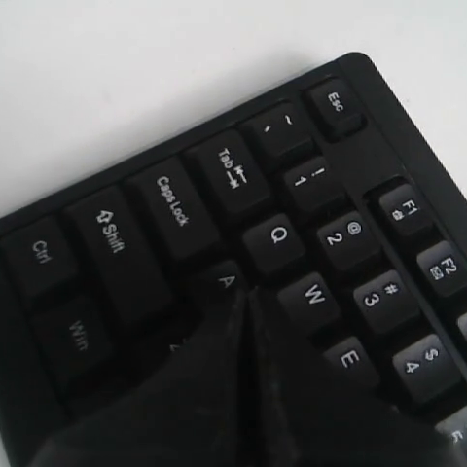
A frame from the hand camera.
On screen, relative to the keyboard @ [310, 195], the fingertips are lower.
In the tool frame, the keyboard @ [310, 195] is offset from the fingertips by 2 cm to the right, 3 cm up and 3 cm forward.
